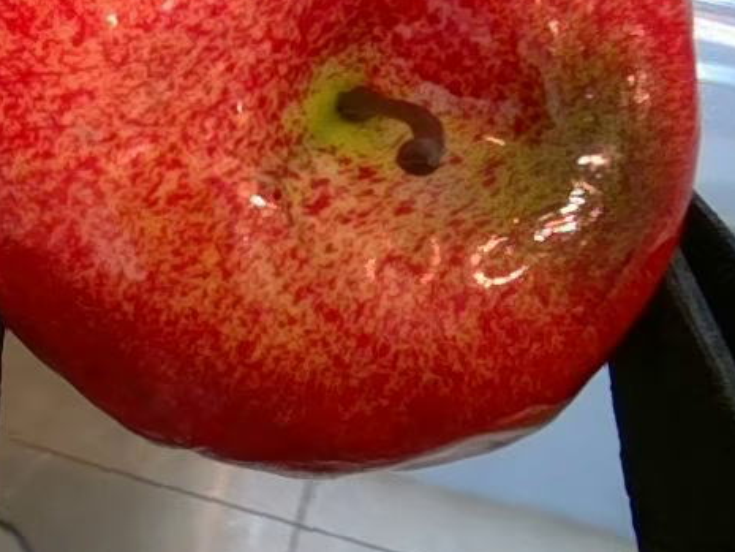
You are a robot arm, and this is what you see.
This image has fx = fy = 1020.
Can you measure point (204,551) to point (33,437)? (in inches) No need to be exact.

8

Kindly provide the distance between point (236,514) and point (489,499). (in inches) No need to be exact.

10

how far between point (463,510) and point (315,540)
(in inches) No need to be exact.

6

Compute the depth of point (236,514) in camera coordinates. (in inches) No need to be exact.

41

Tell me the distance between the camera and point (204,551). (in inches) No need to be exact.

40

How far does the camera sit from point (315,540)? (in inches) No need to be exact.

40

